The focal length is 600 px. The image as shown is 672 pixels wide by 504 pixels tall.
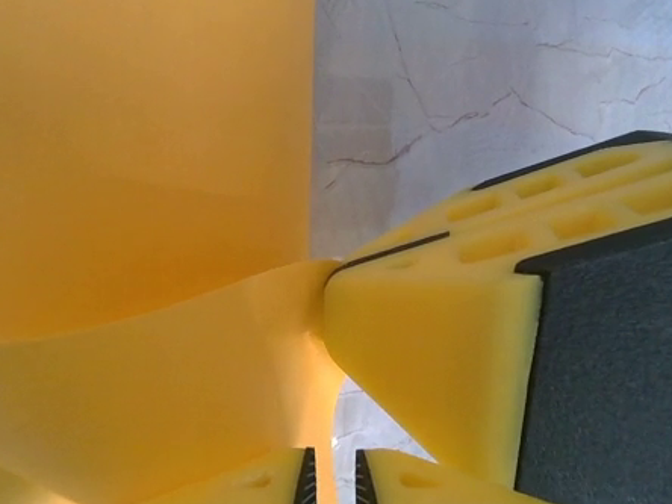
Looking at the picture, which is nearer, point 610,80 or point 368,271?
point 368,271

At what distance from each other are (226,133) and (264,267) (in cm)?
2.6

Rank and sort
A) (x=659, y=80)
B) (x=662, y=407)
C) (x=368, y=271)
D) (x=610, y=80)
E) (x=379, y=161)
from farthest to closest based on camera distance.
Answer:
1. (x=659, y=80)
2. (x=610, y=80)
3. (x=379, y=161)
4. (x=368, y=271)
5. (x=662, y=407)

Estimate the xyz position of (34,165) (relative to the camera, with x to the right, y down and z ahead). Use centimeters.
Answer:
(-4.1, -1.2, 7.9)

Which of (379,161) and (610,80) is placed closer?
(379,161)

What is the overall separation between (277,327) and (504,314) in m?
0.052

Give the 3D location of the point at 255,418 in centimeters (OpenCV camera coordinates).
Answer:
(-1.5, 3.2, 11.4)

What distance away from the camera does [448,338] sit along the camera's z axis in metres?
0.080

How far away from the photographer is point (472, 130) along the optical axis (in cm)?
15.1

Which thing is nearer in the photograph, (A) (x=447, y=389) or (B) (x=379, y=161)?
(A) (x=447, y=389)

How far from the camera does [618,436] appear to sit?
0.075 meters

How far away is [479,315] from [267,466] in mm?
35

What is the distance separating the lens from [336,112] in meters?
0.116

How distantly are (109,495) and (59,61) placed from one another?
68 millimetres

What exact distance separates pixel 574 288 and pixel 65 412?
7.5 centimetres

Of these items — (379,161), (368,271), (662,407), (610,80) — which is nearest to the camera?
(662,407)

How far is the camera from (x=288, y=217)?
0.373 feet

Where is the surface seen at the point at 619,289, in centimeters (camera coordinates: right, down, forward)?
(3.3, 0.4, 7.0)

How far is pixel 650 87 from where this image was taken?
0.749 feet

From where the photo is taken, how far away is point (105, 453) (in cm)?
9.5

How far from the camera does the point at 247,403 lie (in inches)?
4.40

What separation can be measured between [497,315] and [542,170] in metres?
0.048

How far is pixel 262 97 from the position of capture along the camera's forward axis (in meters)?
0.102
